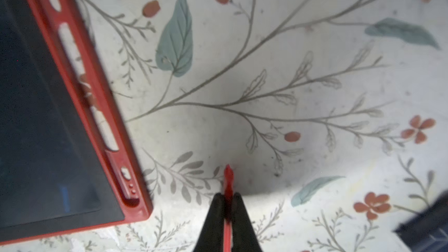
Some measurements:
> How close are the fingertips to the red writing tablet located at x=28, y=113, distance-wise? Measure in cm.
11.3 centimeters
